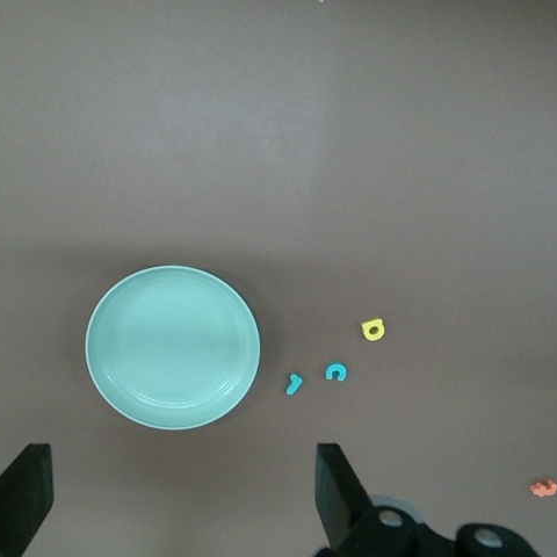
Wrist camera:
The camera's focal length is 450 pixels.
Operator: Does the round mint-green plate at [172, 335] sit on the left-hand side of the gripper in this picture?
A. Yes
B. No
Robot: A
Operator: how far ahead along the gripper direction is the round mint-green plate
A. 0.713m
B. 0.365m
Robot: B
